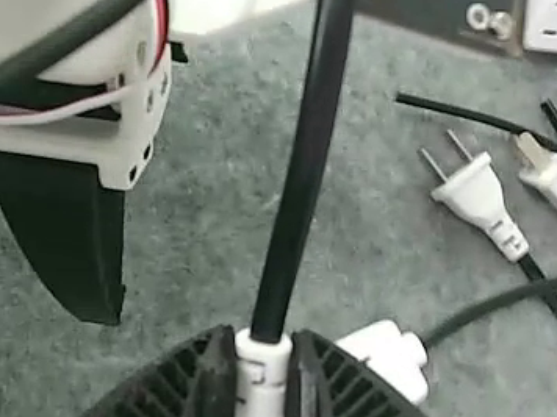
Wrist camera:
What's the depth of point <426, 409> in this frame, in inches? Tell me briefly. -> Point <426, 409> sits 9.5 inches from the camera.
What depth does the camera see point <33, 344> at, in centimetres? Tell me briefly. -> From the viewpoint of this photo, point <33, 344> is 21.0 centimetres away.
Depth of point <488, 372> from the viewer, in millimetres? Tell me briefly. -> Seen from the camera, point <488, 372> lies at a depth of 249 millimetres.
